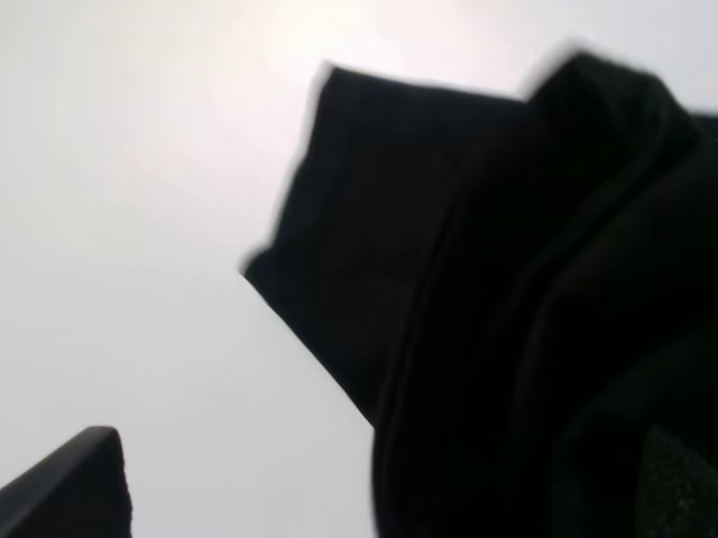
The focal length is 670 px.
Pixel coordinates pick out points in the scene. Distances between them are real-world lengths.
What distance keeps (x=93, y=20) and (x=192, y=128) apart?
0.339 ft

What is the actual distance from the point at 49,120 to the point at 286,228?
18.0cm

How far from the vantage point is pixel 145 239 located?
0.28m

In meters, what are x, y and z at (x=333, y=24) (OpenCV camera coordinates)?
(-0.008, -0.091, 0.249)

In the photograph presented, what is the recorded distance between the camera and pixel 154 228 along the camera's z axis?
0.929 ft

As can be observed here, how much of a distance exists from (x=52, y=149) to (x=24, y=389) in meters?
0.12

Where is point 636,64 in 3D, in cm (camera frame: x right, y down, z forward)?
(7.6, -5.7, 18.6)

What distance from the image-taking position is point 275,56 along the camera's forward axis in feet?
0.86

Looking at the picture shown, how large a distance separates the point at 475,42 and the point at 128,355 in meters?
0.18

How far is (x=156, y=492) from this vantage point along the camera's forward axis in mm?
253

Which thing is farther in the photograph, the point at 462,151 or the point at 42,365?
the point at 42,365

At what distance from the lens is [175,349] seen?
0.26 m

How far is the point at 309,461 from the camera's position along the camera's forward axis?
219mm

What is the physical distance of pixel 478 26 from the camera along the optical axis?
216 mm

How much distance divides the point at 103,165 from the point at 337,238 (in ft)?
0.48

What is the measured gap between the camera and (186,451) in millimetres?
250

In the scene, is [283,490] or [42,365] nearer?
[283,490]

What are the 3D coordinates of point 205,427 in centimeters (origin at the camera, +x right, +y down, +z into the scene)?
(-5.5, 5.6, 24.7)

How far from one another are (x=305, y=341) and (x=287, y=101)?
0.303 ft

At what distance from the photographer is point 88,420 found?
0.926 feet
